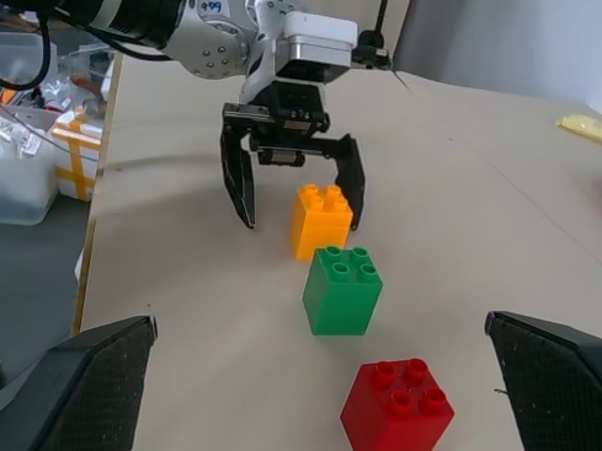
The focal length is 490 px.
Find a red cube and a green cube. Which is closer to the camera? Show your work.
Red cube: pixel (398, 413), depth ≈ 18.9 cm
Green cube: pixel (342, 284), depth ≈ 25.1 cm
Compare the depths: 18.9 < 25.1
Closer to the camera: red cube
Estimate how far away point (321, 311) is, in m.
0.26
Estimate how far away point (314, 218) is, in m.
0.30
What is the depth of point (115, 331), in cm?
8.8
